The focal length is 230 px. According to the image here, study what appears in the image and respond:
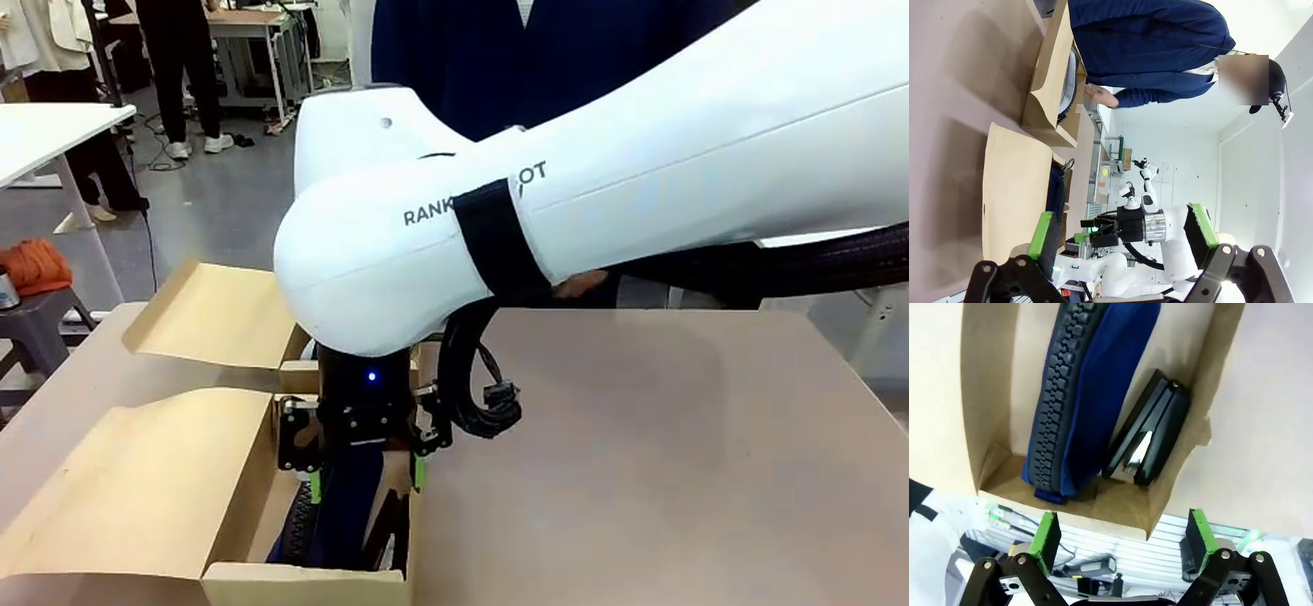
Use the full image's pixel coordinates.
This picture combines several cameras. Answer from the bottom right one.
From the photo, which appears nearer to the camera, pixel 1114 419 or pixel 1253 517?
pixel 1114 419

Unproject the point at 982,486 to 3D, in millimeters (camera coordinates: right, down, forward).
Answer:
(-129, 28, 207)

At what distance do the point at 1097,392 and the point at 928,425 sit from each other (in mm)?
160

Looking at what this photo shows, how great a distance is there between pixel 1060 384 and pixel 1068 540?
0.534m

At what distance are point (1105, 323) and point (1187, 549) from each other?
52.7 centimetres

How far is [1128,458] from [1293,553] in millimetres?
587

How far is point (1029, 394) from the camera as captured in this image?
23.1 cm

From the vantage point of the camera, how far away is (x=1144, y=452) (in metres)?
0.213

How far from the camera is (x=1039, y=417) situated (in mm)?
148

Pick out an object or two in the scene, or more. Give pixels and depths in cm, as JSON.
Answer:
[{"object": "box", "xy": [985, 430], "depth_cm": 19.9}, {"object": "black stapler", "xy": [1147, 439], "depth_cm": 20.4}, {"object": "zip pouch", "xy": [1091, 398], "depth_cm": 15.5}]

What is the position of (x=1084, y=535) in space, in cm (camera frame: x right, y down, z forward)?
(-6.9, 19.5, 56.8)

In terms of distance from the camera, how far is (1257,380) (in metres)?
0.193

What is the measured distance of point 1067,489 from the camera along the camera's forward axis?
7.47 inches

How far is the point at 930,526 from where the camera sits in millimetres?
306

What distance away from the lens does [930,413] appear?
0.156m

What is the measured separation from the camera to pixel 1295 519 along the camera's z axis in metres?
0.291

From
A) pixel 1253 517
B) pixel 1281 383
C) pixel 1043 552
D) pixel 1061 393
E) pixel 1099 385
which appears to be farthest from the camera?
pixel 1253 517
